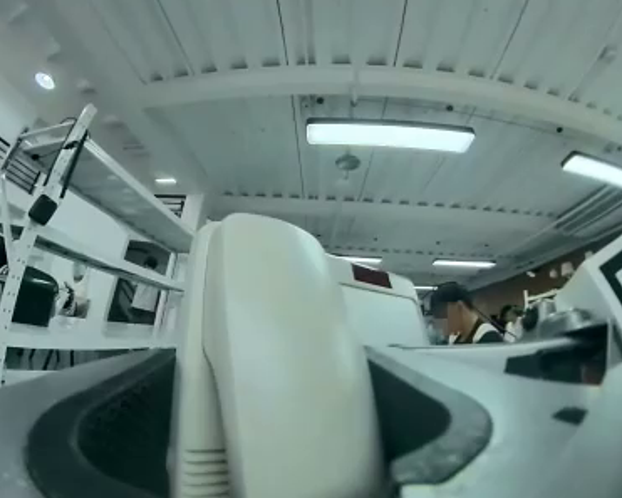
Determine whether point x=62, y=309 is located at a distance greater than 0.8 metres from the camera. Answer yes or no. Answer: yes
Determine whether point x=433, y=46 is located at a distance greater than 0.5 metres from the camera. Answer yes or no. Answer: yes
Determine whether point x=66, y=126 is located at a distance greater than 2 metres from the camera. Answer yes or no. Answer: no
Determine whether point x=203, y=106 is located at a distance greater than 1 metre from the camera. Answer yes or no. Answer: yes
Determine whether point x=493, y=170 is located at a distance greater than 4 metres from the camera. Answer yes or no. Answer: no
Determine whether point x=190, y=42 is located at a distance greater than 0.49 metres from the camera. Answer yes or no. Answer: yes
